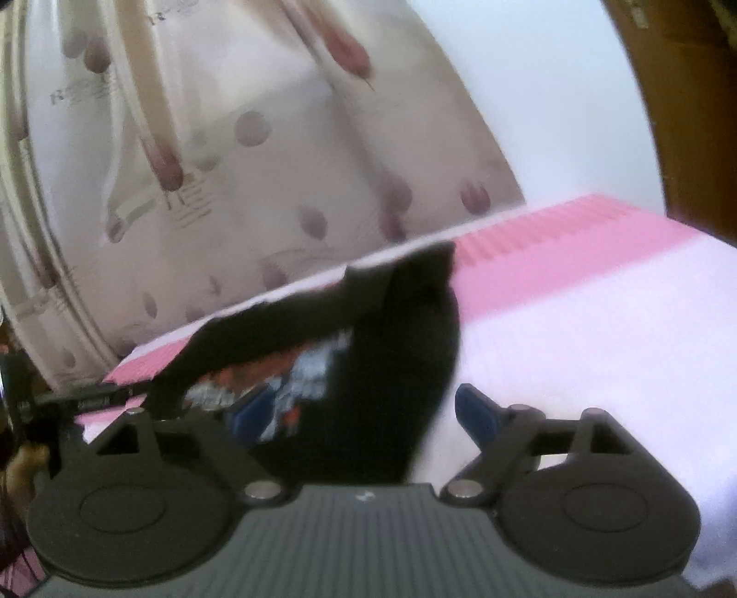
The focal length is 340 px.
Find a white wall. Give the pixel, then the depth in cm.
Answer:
(530,92), 52.5 cm

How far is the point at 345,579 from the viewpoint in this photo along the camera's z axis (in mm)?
36

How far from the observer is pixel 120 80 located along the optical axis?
0.45 meters

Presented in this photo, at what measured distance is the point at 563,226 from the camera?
42.6cm

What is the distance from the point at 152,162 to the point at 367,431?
2.136 feet

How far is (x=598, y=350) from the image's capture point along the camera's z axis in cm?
20.3

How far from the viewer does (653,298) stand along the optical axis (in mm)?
212

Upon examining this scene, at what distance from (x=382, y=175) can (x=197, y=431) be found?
1.886ft

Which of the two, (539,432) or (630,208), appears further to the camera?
(630,208)

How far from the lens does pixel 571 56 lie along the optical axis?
476mm

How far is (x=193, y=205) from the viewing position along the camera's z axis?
64.0 cm

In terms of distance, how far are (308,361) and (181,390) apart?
194 mm

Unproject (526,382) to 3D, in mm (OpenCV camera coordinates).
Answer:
(105, 50, 212)

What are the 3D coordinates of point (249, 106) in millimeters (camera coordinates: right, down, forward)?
(-237, -398, 565)

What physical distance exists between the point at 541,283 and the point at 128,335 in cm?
97.9

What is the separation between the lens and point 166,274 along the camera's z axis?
2.376ft

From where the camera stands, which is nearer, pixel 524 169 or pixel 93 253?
pixel 524 169
